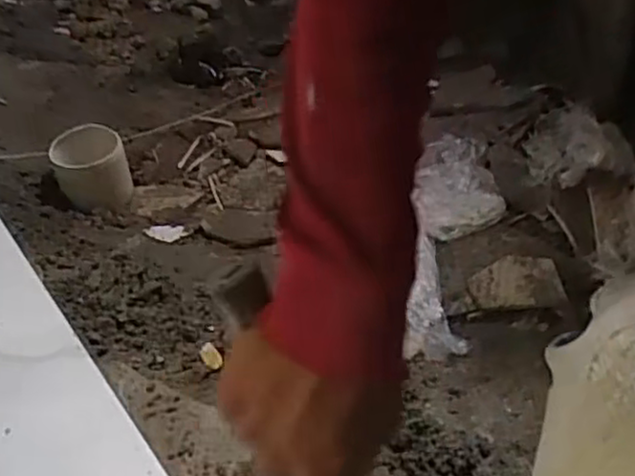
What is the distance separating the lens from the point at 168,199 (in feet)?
3.16

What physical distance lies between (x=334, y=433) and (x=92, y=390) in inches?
14.01

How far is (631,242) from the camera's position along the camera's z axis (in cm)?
80.0

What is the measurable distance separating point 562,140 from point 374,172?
26.58 inches

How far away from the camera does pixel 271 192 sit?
3.108ft

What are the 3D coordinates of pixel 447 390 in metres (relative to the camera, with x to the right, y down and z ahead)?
(0.117, 0.138, 0.653)

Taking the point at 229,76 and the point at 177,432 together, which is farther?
the point at 229,76

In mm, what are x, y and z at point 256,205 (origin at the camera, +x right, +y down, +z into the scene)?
(-80, -44, 938)

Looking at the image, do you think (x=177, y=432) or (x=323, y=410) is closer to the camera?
(x=323, y=410)

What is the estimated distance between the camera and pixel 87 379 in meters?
0.63

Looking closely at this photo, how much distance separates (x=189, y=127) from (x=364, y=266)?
81.7cm

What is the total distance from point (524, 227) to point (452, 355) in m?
0.22

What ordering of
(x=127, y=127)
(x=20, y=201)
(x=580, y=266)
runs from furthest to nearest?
(x=127, y=127)
(x=20, y=201)
(x=580, y=266)

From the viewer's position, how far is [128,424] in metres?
0.59

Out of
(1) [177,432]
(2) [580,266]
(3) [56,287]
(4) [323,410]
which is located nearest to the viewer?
(4) [323,410]

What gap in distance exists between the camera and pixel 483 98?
1028 millimetres

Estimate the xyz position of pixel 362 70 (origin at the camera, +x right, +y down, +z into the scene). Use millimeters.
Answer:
(19, -71, 302)

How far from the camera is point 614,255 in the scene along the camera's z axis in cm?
79.9

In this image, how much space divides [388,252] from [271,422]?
0.10 m

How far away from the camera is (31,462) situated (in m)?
0.57

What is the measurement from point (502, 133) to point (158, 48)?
646 millimetres

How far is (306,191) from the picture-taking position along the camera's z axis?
12.45 inches
